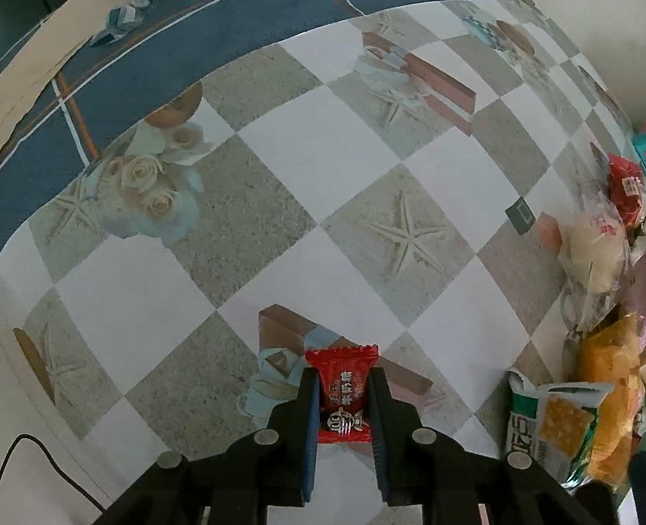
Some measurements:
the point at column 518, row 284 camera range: 6.4 in.
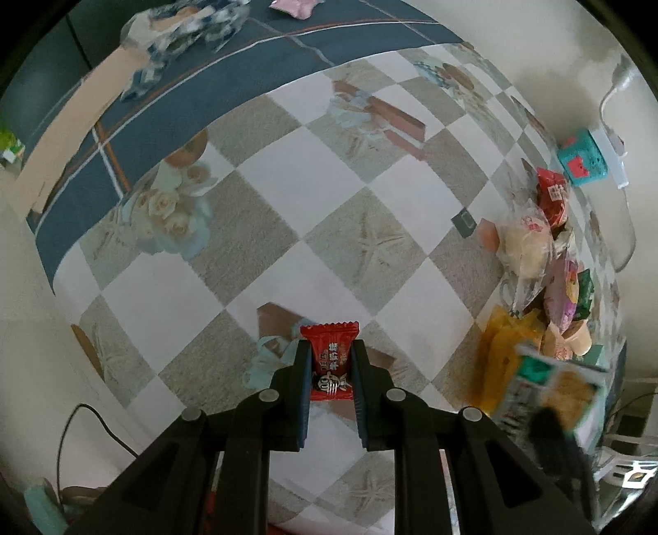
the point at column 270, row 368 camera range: 5.4 in.
